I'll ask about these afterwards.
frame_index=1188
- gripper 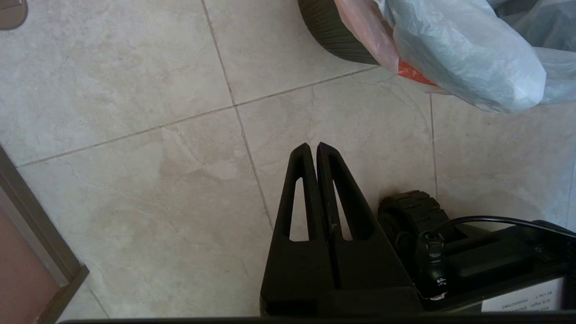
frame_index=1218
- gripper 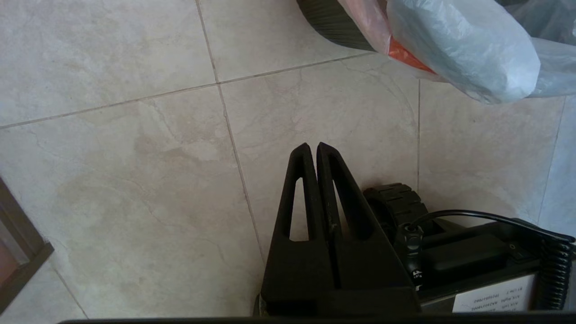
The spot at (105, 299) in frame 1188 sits 48 cm from the camera.
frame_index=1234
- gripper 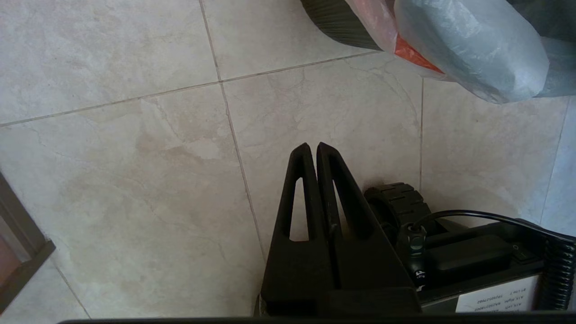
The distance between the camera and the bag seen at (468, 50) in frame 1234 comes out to 15 cm.
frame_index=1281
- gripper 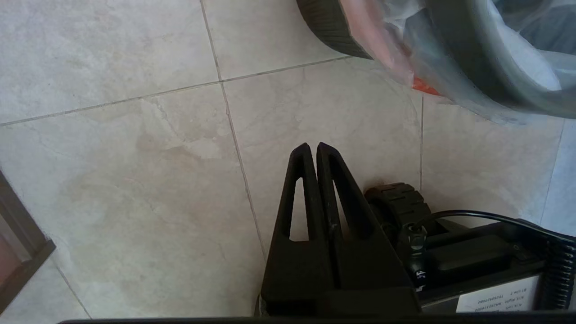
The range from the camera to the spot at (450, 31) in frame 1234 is 14 cm.
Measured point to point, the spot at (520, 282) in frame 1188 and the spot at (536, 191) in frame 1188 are 41 cm apart.
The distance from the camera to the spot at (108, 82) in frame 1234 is 37 cm.
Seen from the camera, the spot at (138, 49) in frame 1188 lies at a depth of 38 cm.
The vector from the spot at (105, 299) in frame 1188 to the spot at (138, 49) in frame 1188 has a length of 40 cm.
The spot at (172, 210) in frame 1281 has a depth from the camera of 45 cm.
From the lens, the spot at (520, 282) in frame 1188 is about 29 cm away.
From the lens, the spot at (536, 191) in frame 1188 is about 59 cm away.
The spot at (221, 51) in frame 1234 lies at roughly 38 cm from the camera.
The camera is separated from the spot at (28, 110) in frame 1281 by 36 cm.
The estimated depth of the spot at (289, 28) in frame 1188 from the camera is 40 cm.
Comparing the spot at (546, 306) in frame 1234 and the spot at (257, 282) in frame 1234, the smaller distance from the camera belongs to the spot at (546, 306) in frame 1234.
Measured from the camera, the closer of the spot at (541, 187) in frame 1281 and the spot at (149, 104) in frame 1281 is the spot at (149, 104) in frame 1281.
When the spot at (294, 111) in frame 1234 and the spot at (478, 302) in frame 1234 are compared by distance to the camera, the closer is the spot at (478, 302) in frame 1234.
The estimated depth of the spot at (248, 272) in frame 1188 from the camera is 52 cm.
